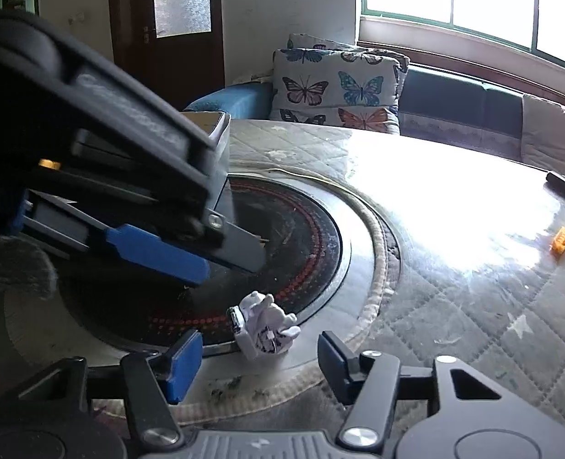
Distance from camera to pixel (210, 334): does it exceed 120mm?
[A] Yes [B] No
[A] Yes
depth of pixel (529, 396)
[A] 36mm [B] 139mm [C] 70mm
[B] 139mm
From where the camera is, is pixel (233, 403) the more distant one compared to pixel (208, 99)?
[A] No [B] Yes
[A] No
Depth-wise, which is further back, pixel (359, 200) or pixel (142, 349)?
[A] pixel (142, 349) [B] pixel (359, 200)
[B] pixel (359, 200)
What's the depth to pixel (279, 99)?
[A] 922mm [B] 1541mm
[B] 1541mm
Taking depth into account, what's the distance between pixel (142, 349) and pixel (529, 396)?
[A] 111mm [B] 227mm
[B] 227mm
